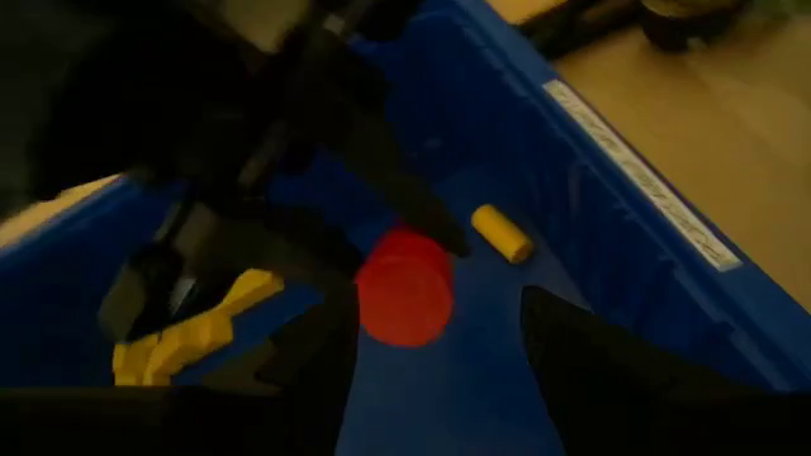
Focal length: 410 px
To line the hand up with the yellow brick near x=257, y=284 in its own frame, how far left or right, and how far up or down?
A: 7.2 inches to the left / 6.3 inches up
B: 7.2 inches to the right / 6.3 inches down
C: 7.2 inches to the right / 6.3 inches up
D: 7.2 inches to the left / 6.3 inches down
D: 7.2 inches to the left / 6.3 inches down
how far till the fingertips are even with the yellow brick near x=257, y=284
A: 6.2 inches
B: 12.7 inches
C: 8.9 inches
B: 12.7 inches
